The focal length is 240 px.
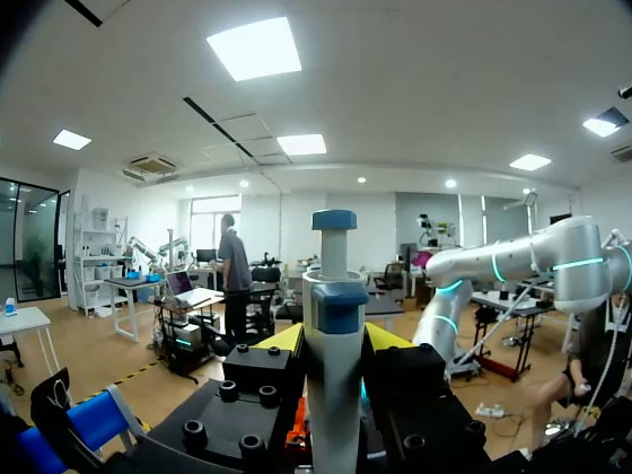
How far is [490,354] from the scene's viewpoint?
198.7 centimetres

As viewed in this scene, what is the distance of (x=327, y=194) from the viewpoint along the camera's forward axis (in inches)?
210.77

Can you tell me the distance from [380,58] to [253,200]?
455.6 centimetres

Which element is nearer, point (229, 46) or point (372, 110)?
point (229, 46)

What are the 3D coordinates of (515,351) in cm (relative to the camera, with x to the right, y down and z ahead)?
(235.5, 139.7, 187.4)

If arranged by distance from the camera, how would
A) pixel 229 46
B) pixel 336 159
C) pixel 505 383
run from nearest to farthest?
pixel 229 46, pixel 505 383, pixel 336 159

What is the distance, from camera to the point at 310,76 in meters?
1.705

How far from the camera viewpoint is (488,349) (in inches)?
85.28

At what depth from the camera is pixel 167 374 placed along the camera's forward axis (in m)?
1.717

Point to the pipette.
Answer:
[334, 349]

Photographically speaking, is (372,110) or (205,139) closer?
(372,110)

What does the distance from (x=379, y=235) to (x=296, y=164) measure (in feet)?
8.126

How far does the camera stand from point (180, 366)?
1.918 metres

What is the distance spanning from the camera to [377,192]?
5254mm

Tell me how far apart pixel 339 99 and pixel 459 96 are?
3.951 feet

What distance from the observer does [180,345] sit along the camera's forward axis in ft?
7.145

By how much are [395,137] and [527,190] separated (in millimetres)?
3970

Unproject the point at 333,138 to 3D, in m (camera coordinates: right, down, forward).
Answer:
(0.216, -1.295, 2.952)
